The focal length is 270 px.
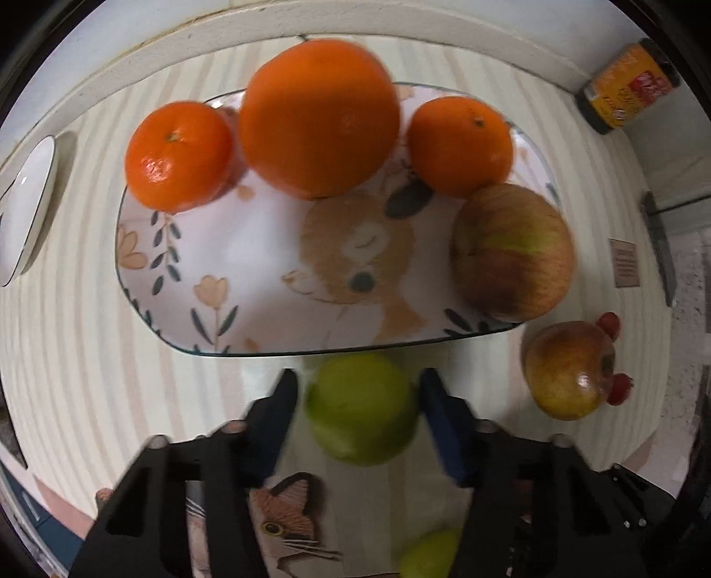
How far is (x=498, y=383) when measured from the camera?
15.5 cm

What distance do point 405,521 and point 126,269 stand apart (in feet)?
0.788

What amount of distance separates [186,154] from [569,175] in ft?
0.933

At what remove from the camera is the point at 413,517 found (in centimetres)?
14.6

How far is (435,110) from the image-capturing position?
0.352 ft

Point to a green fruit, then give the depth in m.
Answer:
(362,409), 0.099 m

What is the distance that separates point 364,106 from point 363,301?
91 mm

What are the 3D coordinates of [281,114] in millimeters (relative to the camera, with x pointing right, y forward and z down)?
(-28, 80, -68)

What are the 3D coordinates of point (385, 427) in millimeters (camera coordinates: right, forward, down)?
(11, 99, 49)

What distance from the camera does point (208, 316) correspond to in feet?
0.415

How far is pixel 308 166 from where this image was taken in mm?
93

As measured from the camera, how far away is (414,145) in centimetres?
12.0

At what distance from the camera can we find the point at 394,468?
5.77 inches

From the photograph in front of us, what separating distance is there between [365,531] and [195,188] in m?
0.234

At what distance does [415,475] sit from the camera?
0.147 m

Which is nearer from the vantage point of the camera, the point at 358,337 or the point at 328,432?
the point at 328,432

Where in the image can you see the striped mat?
(89,356)

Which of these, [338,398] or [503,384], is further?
[503,384]
